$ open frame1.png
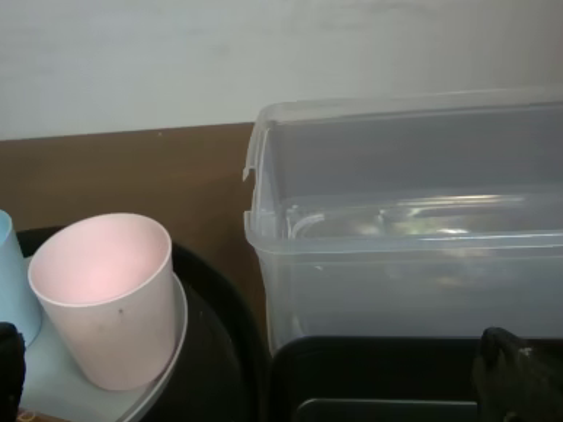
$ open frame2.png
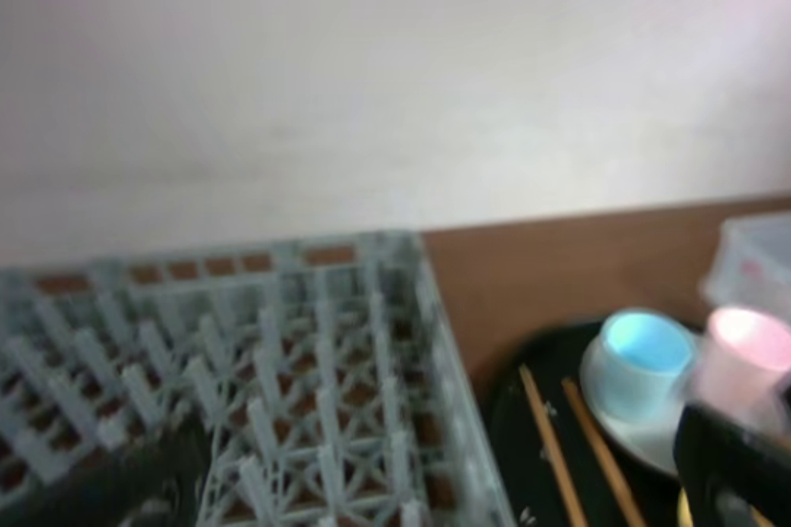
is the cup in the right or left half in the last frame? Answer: right
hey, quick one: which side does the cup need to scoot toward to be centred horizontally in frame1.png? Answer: right
